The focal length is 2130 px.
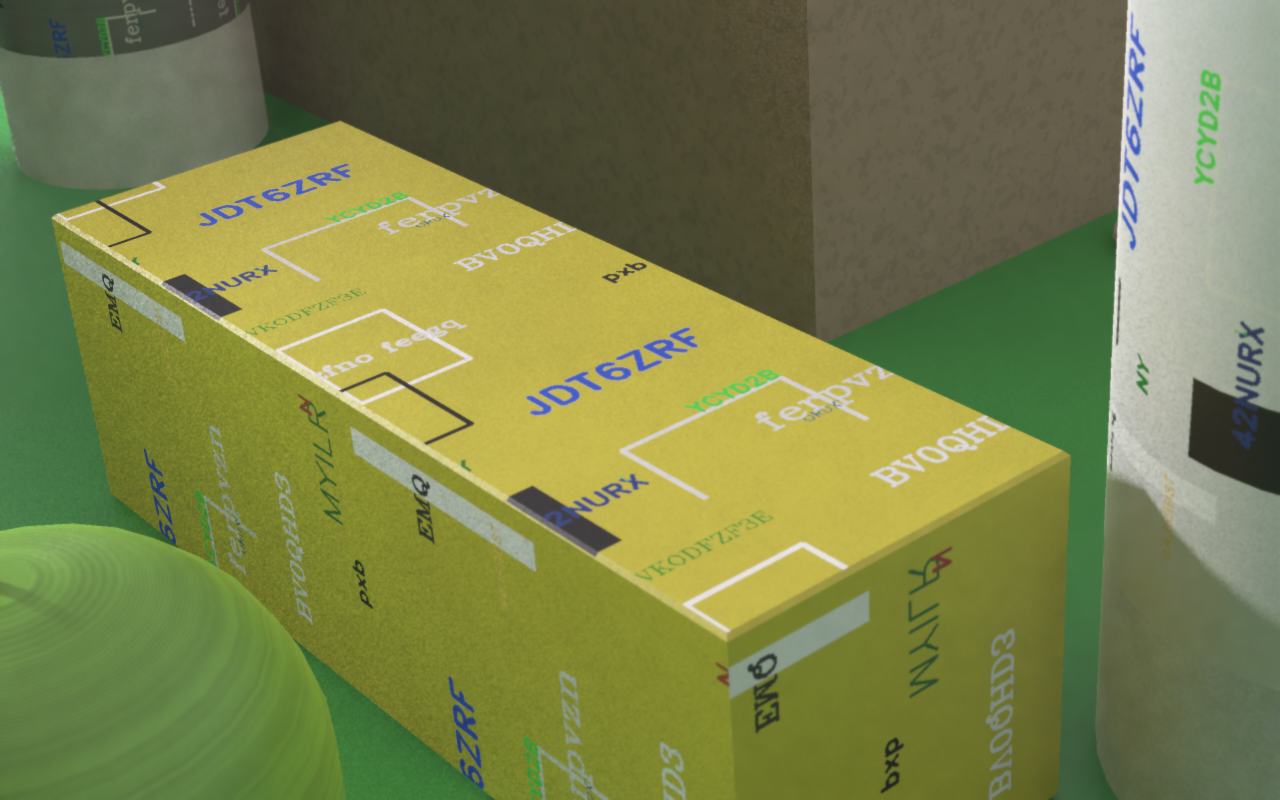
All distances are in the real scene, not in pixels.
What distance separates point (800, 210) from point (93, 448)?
169 mm

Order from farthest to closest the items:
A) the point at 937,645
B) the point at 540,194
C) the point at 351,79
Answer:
the point at 351,79, the point at 540,194, the point at 937,645

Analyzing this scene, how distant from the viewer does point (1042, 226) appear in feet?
1.772

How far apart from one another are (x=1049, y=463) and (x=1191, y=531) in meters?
0.023

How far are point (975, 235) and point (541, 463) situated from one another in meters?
0.224

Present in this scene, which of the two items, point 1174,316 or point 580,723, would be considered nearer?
point 1174,316

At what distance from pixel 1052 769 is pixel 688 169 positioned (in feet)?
0.691

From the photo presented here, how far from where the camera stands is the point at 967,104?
19.90 inches

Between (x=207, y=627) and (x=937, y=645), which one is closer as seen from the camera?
(x=207, y=627)

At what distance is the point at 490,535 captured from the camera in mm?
328

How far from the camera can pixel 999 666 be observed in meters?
0.329

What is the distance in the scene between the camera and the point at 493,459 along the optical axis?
331mm

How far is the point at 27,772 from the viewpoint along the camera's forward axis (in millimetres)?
267

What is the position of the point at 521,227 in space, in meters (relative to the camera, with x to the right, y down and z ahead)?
(-0.023, -0.033, 0.408)

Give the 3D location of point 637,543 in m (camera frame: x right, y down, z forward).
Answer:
(0.000, 0.021, 0.307)

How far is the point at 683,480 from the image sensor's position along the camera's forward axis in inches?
12.65

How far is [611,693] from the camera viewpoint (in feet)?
1.035

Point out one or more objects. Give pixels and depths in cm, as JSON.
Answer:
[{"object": "box", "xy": [570, 491], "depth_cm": 32.1}]
